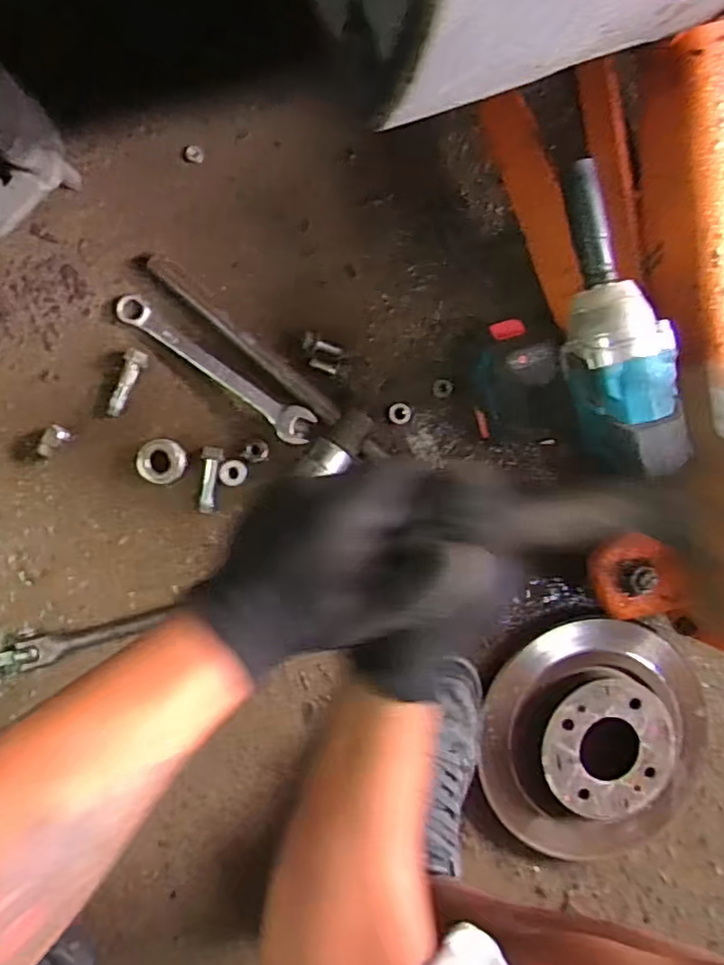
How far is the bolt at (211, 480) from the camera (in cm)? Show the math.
Opposite edges: (213, 446), (208, 514)
Real size ≈ 6.3 cm
Apparent size = sqrt((213 - 208)^2 + (514 - 446)^2) = 68 px
Focal length ≈ 630 px
Distance from the camera = focal length * real size / apparent size = 630 * 6.3 / 68 = 58.4 cm
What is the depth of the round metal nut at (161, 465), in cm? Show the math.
Opposite edges: (134, 462), (188, 462)
Real size ≈ 4.9 cm
Apparent size = 188 - 134 = 54 px
Distance from the camera = focal length * real size / apparent size = 630 * 4.9 / 54 = 57.2 cm
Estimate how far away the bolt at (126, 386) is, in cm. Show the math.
Opposite edges: (137, 349), (115, 417)
Real size ≈ 6.5 cm
Apparent size = sqrt((137 - 115)^2 + (417 - 349)^2) = 71 px
Distance from the camera = focal length * real size / apparent size = 630 * 6.5 / 71 = 57.7 cm
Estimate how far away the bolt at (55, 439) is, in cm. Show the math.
Opposite edges: (36, 454), (67, 429)
Real size ≈ 3.5 cm
Apparent size = sqrt((67 - 36)^2 + (454 - 429)^2) = 40 px
Distance from the camera = focal length * real size / apparent size = 630 * 3.5 / 40 = 55.1 cm
